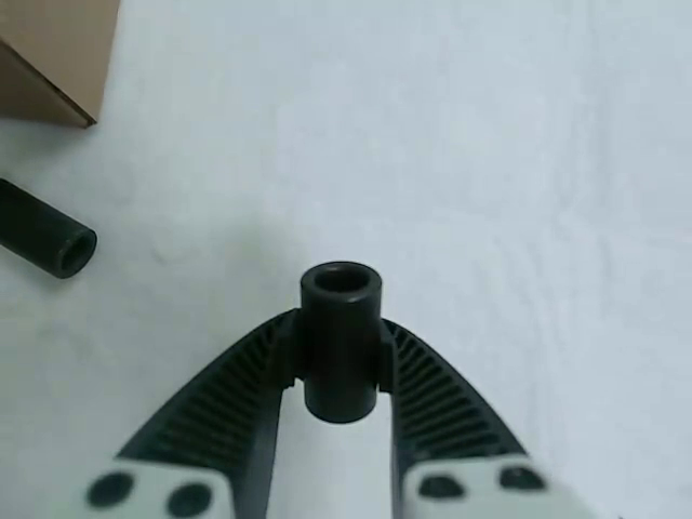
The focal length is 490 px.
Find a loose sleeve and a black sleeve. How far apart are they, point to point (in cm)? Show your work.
Loose sleeve: at (44, 228), depth ≈ 15.0 cm
Black sleeve: at (340, 314), depth ≈ 11.3 cm
Difference across the image ≈ 9.4 cm
Depth difference = 15.0 − 11.3 = 3.7 cm
Distance = √(difference across the image² + depth difference²) = √(9.4² + 3.7²) = 10.1 cm
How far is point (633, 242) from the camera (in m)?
0.168
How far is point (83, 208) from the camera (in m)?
0.166
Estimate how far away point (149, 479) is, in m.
0.074
